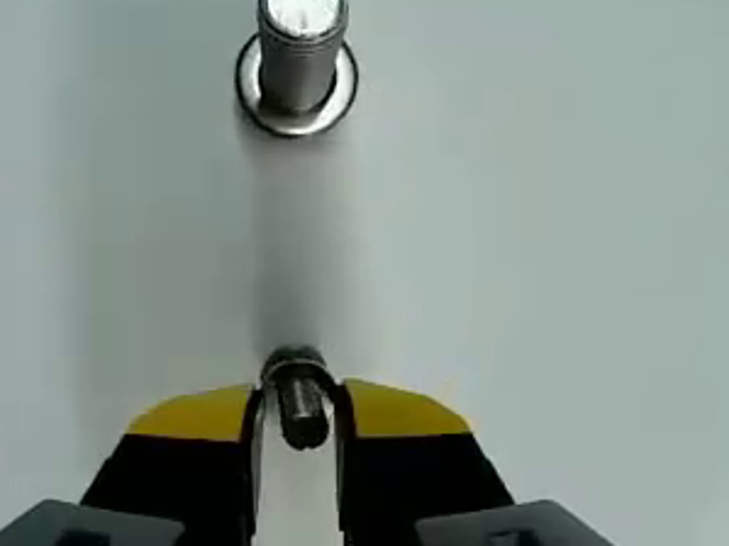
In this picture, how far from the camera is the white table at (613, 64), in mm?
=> ~178mm
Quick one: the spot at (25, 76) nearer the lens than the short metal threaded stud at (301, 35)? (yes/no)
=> no
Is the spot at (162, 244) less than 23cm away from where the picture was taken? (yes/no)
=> yes
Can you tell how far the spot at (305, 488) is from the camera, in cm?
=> ~16.3cm
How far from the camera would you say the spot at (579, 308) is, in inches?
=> ~7.0in
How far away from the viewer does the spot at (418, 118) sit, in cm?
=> ~16.4cm
